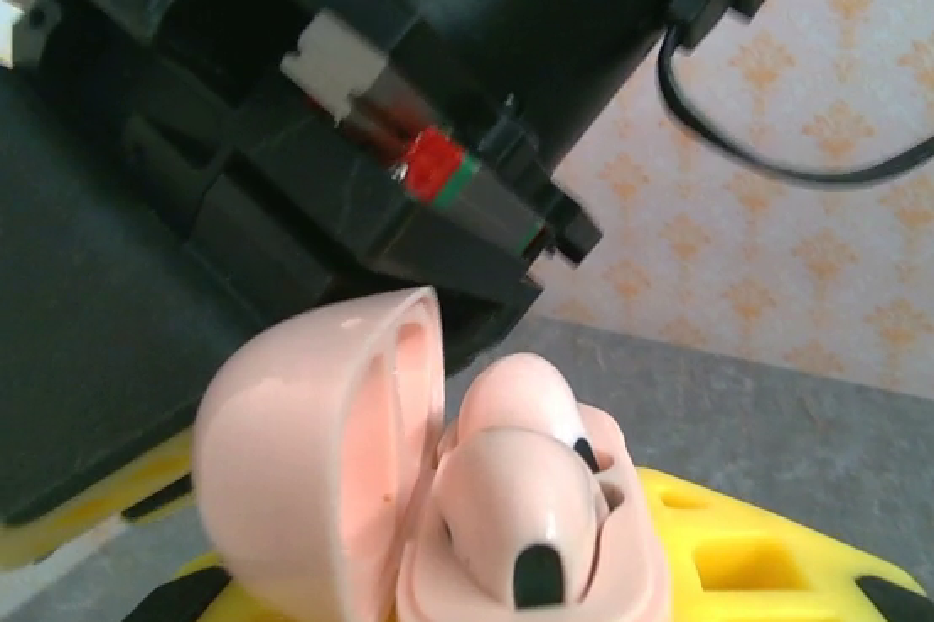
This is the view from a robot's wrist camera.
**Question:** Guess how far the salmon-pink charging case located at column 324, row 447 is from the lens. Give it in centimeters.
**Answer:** 5.1 cm

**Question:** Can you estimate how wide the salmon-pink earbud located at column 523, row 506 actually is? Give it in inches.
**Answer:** 0.6 in

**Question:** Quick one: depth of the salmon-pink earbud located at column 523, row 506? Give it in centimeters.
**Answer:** 5.5 cm

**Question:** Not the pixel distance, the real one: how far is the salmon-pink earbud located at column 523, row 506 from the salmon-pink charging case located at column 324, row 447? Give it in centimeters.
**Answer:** 1.7 cm

